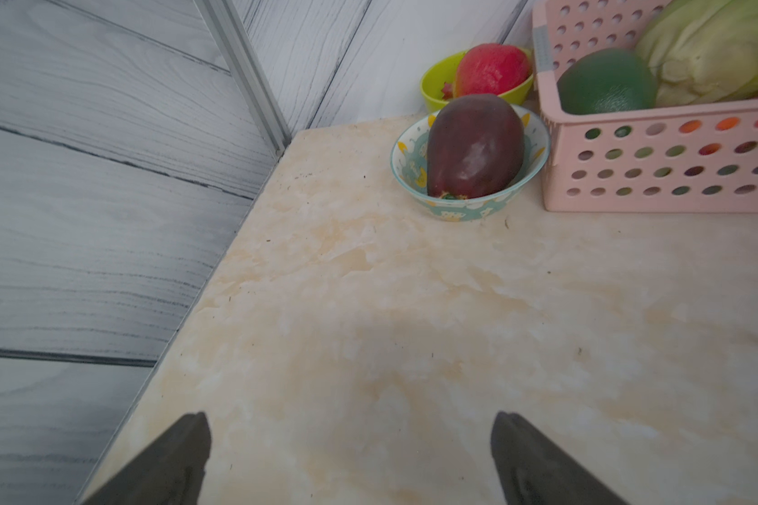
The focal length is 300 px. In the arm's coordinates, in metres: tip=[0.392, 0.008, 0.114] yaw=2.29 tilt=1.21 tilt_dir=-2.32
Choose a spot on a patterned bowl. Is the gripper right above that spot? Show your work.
Patterned bowl: pixel (460, 210)
Where the gripper would land: (385, 466)
Offset right in the picture ~ 0.076 m
Offset up in the picture ~ 0.140 m
Picture right, in the arm's axes = (cos(yaw), sin(yaw)) = (cos(2.29), sin(2.29)) = (-0.659, 0.752)
Picture up, in the arm's axes = (-sin(yaw), cos(yaw)) = (-0.752, -0.659)
Move = offset right * picture right + offset up * picture up = 0.076 * (-0.659, 0.752) + 0.140 * (-0.752, -0.659) = (-0.155, -0.035) m
Target = tip + move = (0.392, 0.008) + (-0.155, -0.035) = (0.237, -0.027) m
Length of the move = sqrt((-0.155)**2 + (-0.035)**2) = 0.159 m
Lined up (within 0.02 m)? 0.159 >= 0.02, so no
